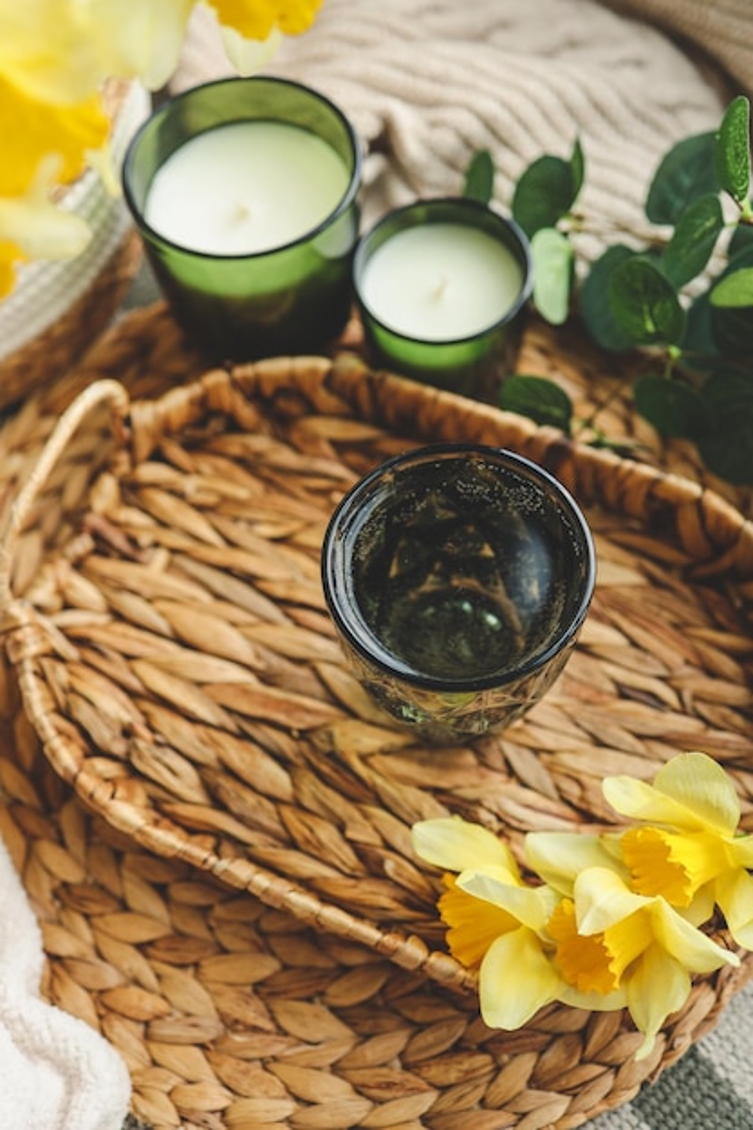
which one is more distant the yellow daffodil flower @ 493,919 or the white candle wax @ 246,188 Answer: The white candle wax
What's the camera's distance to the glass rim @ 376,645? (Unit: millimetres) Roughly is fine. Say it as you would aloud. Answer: Six hundred fourteen millimetres
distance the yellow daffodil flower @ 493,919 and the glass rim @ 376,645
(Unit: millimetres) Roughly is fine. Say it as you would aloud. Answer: Ninety-seven millimetres
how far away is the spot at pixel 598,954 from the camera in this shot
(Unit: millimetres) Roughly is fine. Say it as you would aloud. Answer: Six hundred seven millimetres
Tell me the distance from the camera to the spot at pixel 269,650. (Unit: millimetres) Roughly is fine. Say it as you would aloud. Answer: Six hundred ninety-seven millimetres
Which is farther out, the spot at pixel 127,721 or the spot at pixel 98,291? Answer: The spot at pixel 98,291
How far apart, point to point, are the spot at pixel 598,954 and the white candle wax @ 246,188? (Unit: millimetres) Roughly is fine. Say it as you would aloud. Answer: Three hundred thirty-nine millimetres
